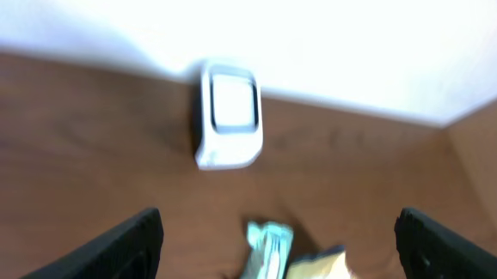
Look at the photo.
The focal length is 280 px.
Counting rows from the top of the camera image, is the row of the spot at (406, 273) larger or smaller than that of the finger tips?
larger
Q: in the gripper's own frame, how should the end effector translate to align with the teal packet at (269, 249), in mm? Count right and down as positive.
-9, +212
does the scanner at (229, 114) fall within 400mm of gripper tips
yes
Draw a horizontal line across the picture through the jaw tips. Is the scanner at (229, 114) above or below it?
above
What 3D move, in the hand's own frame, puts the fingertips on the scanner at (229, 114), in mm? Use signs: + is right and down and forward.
-60, +69, +248
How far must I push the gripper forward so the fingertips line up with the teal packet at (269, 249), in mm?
166
